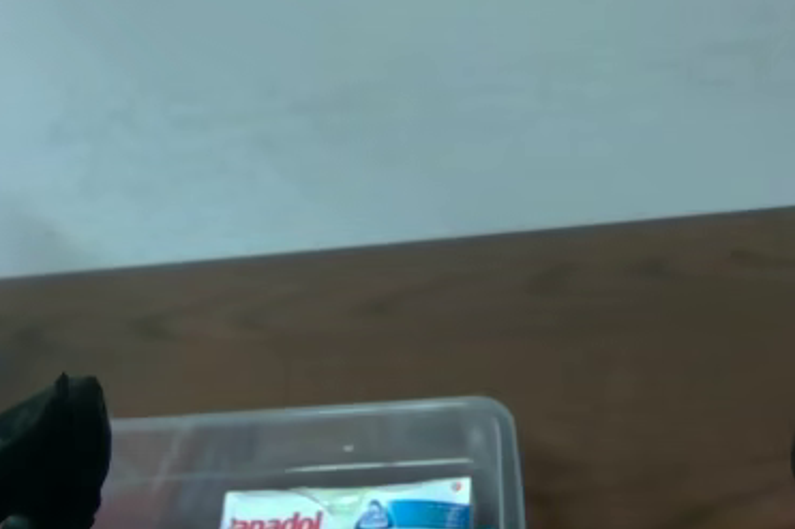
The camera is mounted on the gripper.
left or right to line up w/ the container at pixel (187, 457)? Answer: left
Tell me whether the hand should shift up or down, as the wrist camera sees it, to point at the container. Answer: down
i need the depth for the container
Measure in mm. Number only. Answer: 337
